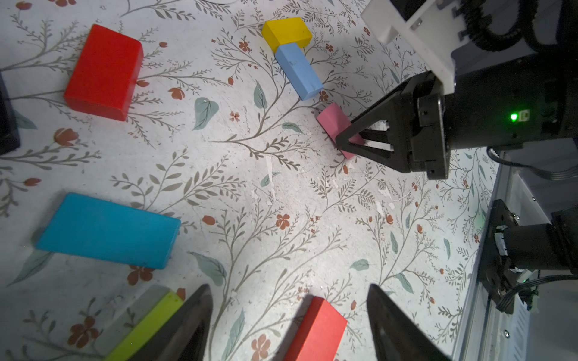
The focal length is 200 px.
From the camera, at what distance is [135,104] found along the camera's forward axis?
6.09 inches

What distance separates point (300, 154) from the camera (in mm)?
214

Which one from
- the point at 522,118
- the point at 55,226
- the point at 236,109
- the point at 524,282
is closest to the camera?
the point at 55,226

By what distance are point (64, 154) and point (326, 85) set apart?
0.259 metres

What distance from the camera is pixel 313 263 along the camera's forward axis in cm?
18.4

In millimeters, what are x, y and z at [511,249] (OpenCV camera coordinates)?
(360, 104, 327)

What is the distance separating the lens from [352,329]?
183 millimetres

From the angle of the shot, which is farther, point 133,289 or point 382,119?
point 382,119

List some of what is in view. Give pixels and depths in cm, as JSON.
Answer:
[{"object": "lime block", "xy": [146, 325], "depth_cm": 11.1}, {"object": "teal block", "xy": [109, 230], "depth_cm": 11.5}, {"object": "red block", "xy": [315, 328], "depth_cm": 15.3}]

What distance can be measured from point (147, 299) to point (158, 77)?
0.517ft

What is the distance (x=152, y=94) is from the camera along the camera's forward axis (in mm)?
162

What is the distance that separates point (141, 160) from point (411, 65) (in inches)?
19.34

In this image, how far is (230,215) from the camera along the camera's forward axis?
0.163m

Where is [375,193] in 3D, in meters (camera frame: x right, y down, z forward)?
(0.107, 0.015, 0.251)

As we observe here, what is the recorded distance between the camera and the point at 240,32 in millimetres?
226

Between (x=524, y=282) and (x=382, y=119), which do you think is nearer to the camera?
(x=382, y=119)

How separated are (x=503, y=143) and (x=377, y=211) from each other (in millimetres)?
123

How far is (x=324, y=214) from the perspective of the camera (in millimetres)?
206
